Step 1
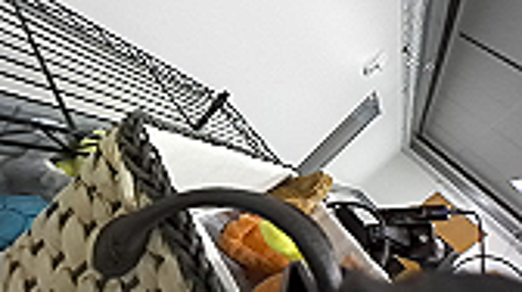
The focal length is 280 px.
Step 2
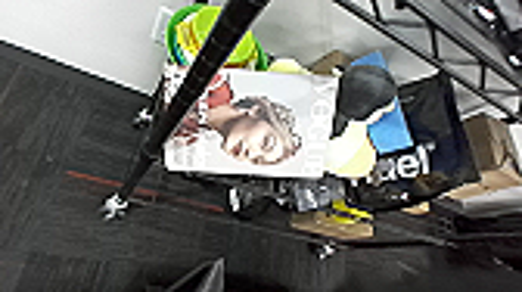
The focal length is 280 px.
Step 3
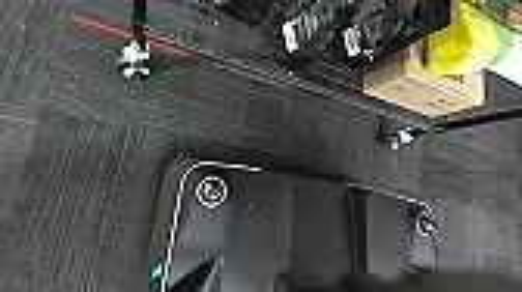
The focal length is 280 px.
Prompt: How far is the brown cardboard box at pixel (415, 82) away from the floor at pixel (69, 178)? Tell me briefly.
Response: Approximately 849 millimetres.

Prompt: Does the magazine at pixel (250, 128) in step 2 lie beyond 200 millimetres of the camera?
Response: yes

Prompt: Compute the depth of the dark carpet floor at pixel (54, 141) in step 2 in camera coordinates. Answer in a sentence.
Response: The depth is 905 millimetres.

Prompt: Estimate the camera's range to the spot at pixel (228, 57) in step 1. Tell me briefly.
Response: 756 millimetres or so.

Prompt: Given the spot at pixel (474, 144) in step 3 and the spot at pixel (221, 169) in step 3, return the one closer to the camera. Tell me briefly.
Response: The spot at pixel (221, 169) in step 3, I think.

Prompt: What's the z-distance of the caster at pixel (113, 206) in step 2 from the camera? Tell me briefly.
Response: 858 millimetres or so.

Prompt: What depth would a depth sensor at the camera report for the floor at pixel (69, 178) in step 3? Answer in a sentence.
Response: I'd say 654 millimetres.

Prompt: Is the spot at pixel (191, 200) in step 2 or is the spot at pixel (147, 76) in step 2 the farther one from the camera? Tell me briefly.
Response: The spot at pixel (191, 200) in step 2.

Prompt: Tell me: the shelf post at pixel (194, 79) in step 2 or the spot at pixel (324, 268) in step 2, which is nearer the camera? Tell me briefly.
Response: The shelf post at pixel (194, 79) in step 2.

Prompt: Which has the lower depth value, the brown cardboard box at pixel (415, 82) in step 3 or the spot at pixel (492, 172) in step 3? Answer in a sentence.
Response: That would be the brown cardboard box at pixel (415, 82) in step 3.

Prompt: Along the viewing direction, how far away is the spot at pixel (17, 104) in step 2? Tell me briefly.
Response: Roughly 884 millimetres from the viewpoint.

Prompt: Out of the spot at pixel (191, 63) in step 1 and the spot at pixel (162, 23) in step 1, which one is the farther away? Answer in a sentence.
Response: The spot at pixel (191, 63) in step 1 is further.

